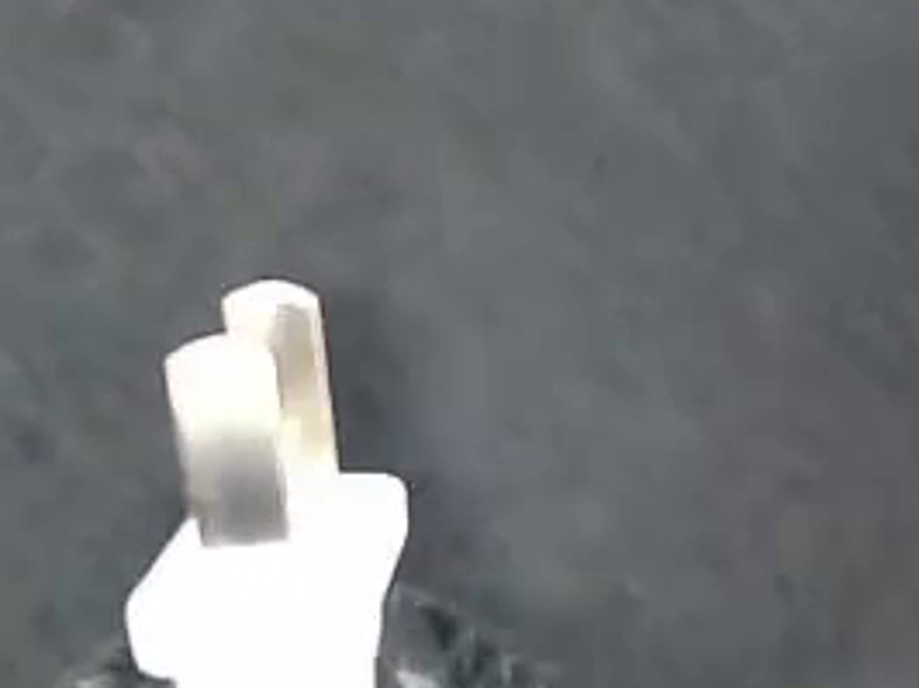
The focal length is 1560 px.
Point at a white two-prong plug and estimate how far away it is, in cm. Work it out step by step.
Location: (253, 610)
Edge pixels: (132, 652), (374, 669)
Size in the image = √((374 − 132)² + (669 − 652)²) = 243 px
Real size ≈ 1.7 cm
Depth = focal length × real size ÷ size in the image = 1560 × 1.7 ÷ 243 = 10.9 cm
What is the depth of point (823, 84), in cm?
12.3
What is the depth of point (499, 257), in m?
0.12
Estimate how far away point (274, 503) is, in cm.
10.5
